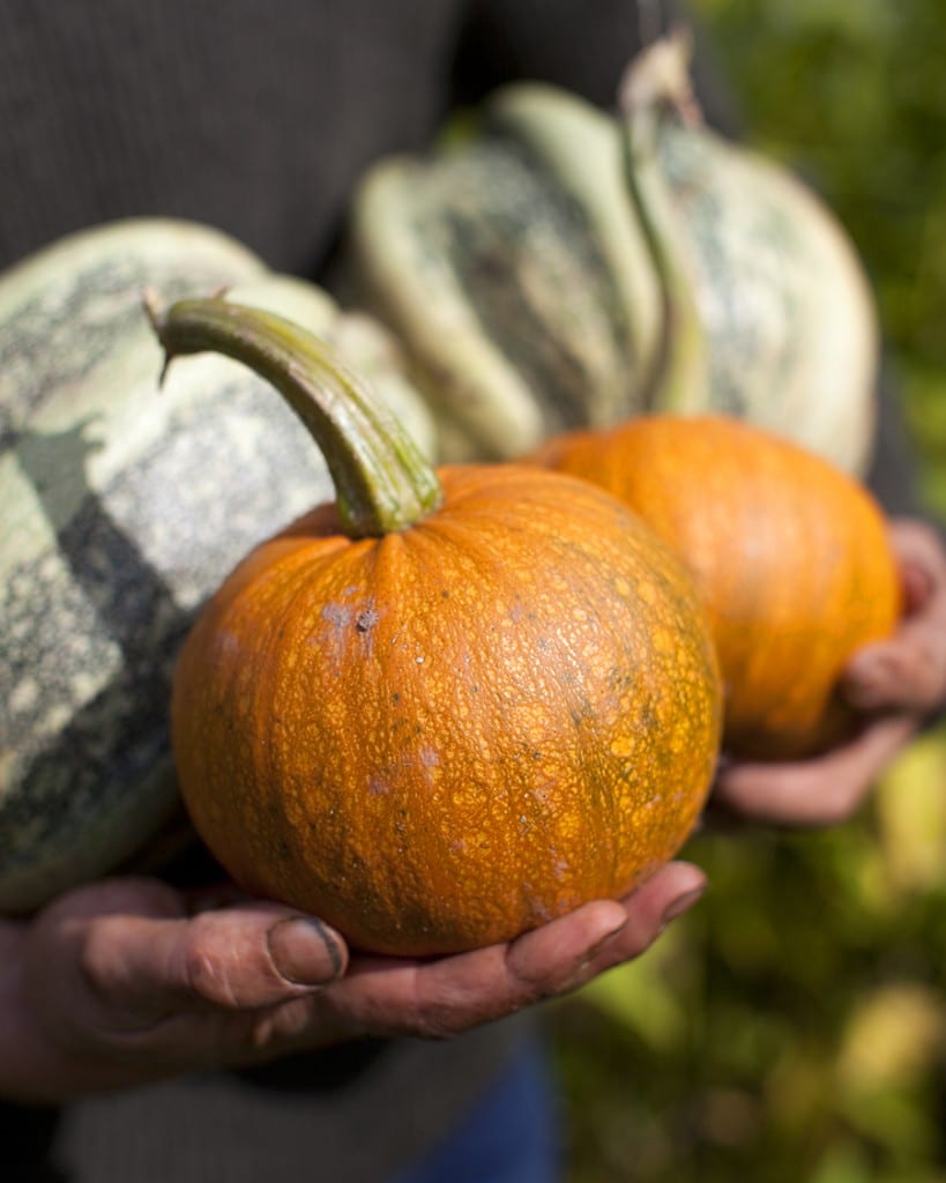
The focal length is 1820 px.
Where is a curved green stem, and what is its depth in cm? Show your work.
Pixel: (658, 218)
Edge pixels: (652, 45), (680, 407)
Size in pixels = √((680 - 652)² + (407 - 45)²) = 363 px
Actual size ≈ 11.3 cm
Depth = focal length · actual size / size in pixels = 1820 · 11.3 / 363 = 56.7 cm
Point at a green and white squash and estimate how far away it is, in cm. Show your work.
Pixel: (613, 273)
Edge pixels: (351, 218), (877, 329)
Size in pixels = √((877 - 351)² + (329 - 218)²) = 538 px
Actual size ≈ 18.9 cm
Depth = focal length · actual size / size in pixels = 1820 · 18.9 / 538 = 63.9 cm
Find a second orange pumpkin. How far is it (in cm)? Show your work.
Pixel: (757, 560)
Edge pixels: (657, 415), (849, 721)
Size in pixels = √((849 - 657)² + (721 - 415)²) = 361 px
Actual size ≈ 10.3 cm
Depth = focal length · actual size / size in pixels = 1820 · 10.3 / 361 = 51.9 cm
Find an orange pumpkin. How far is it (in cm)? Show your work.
Pixel: (440, 684)
Edge pixels: (156, 319), (605, 892)
Size in pixels = √((605 - 156)² + (892 - 319)²) = 728 px
Actual size ≈ 17.1 cm
Depth = focal length · actual size / size in pixels = 1820 · 17.1 / 728 = 42.8 cm
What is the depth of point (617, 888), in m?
0.44
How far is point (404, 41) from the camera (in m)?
0.70
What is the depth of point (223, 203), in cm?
63.7
